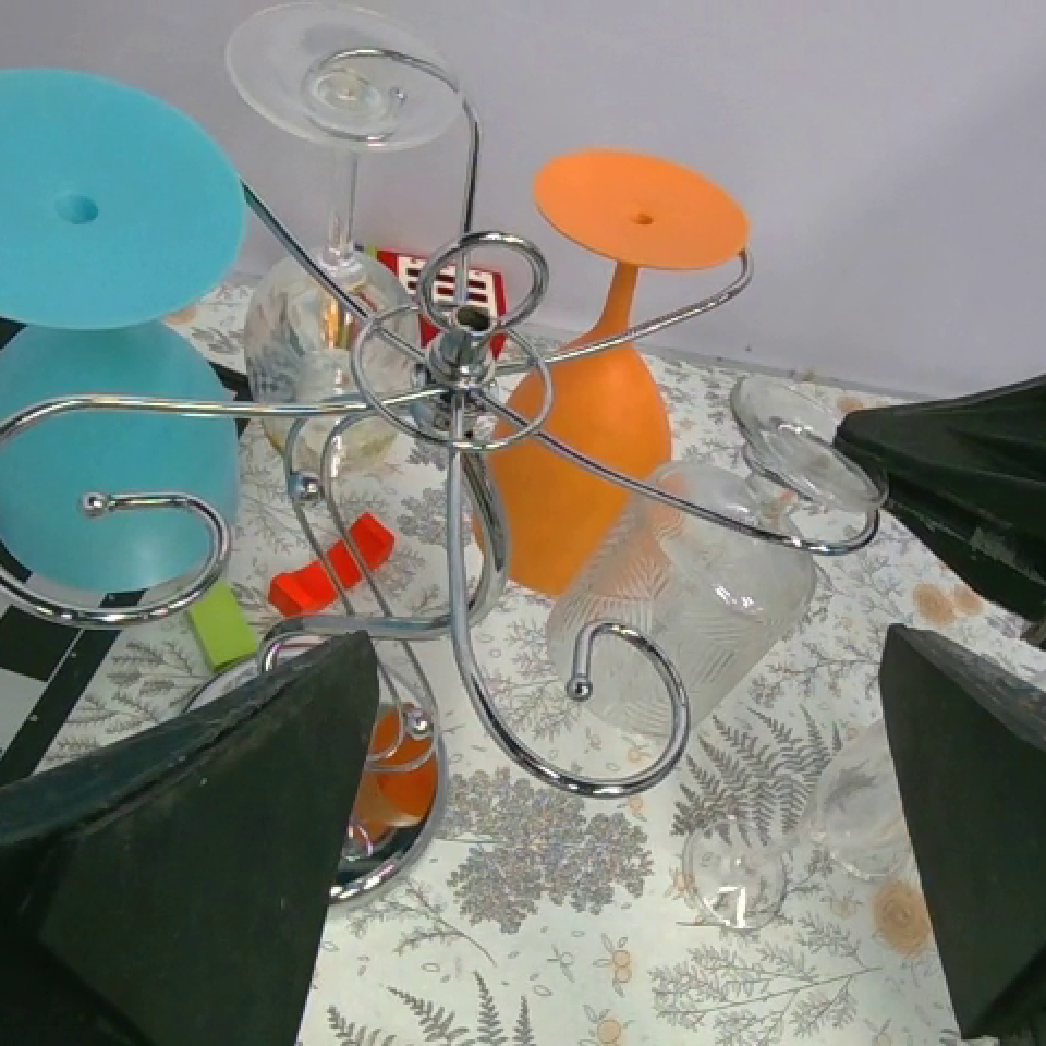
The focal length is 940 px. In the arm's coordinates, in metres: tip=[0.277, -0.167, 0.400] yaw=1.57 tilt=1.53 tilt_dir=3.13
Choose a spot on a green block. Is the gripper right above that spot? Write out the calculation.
Green block: pixel (225, 633)
Going straight down, the gripper lands at: (305, 1034)
Error right in the picture ≈ -0.083 m
Error up in the picture ≈ 0.192 m
Picture right, in the arm's axes = (cos(yaw), sin(yaw)) = (cos(1.57), sin(1.57)) = (0.001, 1.000)
Picture up, in the arm's axes = (-sin(yaw), cos(yaw)) = (-1.000, 0.001)
Move = error right × picture right + error up × picture up = -0.083 × (0.001, 1.000) + 0.192 × (-1.000, 0.001) = (-0.192, -0.083) m
New position = tip + move = (0.277, -0.167) + (-0.192, -0.083) = (0.085, -0.250) m
Length of the move = √((-0.192)² + (-0.083)²) = 0.209 m
Lined up (within 0.02 m)? 0.209 ≥ 0.02, so no
